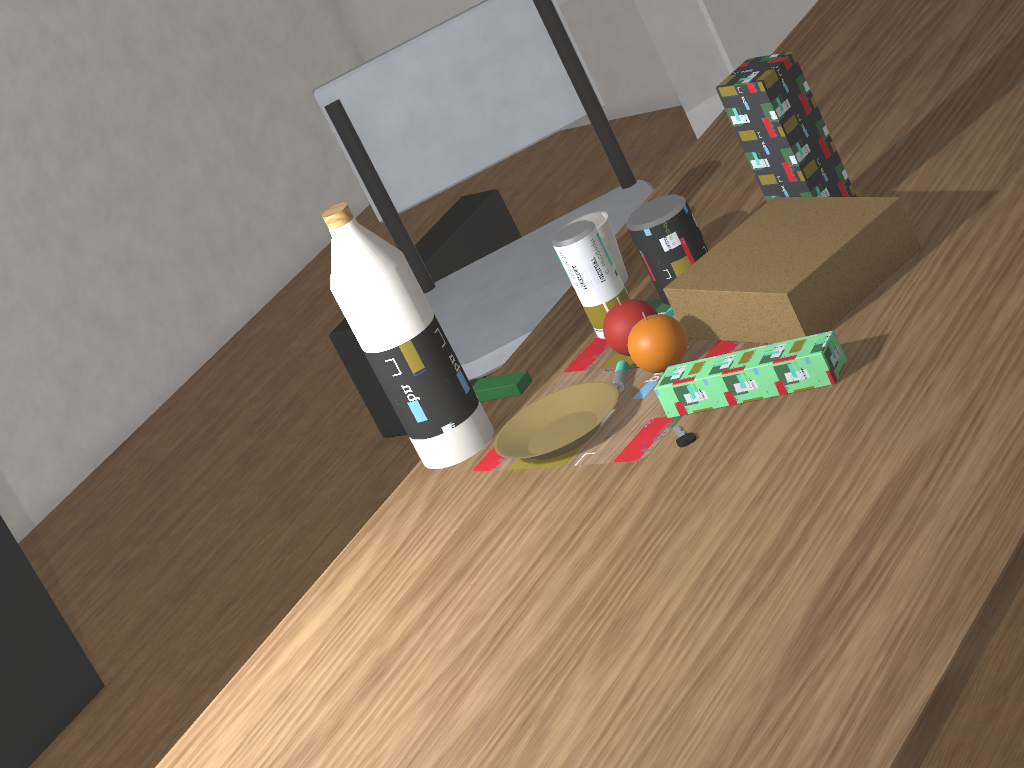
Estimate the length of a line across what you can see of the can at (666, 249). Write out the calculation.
Physical size ≈ 7.2 cm
Endpoints: (643, 261), (701, 233)
Size in pixels = √((701 - 643)² + (261 - 233)²) = 64 px
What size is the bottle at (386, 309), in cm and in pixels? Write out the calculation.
Physical size ≈ 31.8 cm
Endpoints: (332, 206), (464, 459)
Size in pixels = √((464 - 332)² + (459 - 206)²) = 285 px
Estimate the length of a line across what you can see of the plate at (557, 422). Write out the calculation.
Physical size ≈ 14.5 cm
Endpoints: (497, 453), (617, 393)
Size in pixels = √((617 - 497)² + (453 - 393)²) = 134 px
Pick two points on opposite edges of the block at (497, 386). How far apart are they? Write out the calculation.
Physical size ≈ 6.7 cm
Endpoints: (475, 391), (531, 381)
Size in pixels = √((531 - 475)² + (391 - 381)²) = 57 px
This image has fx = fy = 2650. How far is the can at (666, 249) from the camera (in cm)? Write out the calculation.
Depth = focal length · physical size / size in pixels = 2650 · 7.2 / 64 = 298.1 cm
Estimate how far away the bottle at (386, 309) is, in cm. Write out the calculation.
Depth = focal length · physical size / size in pixels = 2650 · 31.8 / 285 = 295.7 cm
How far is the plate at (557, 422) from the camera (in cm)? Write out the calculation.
Depth = focal length · physical size / size in pixels = 2650 · 14.5 / 134 = 286.8 cm
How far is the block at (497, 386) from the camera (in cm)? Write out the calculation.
Depth = focal length · physical size / size in pixels = 2650 · 6.7 / 57 = 311.5 cm
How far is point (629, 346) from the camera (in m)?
2.88
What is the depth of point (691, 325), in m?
2.92
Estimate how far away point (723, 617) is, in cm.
237.7
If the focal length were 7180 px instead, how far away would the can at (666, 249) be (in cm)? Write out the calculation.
Depth = focal length · physical size / size in pixels = 7180 · 7.2 / 64 = 807.8 cm
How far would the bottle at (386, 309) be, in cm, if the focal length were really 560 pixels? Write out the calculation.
Depth = focal length · physical size / size in pixels = 560 · 31.8 / 285 = 62.5 cm
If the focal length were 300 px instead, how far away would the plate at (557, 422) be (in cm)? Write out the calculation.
Depth = focal length · physical size / size in pixels = 300 · 14.5 / 134 = 32.5 cm
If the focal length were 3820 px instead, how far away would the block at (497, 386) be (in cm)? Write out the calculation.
Depth = focal length · physical size / size in pixels = 3820 · 6.7 / 57 = 449.0 cm
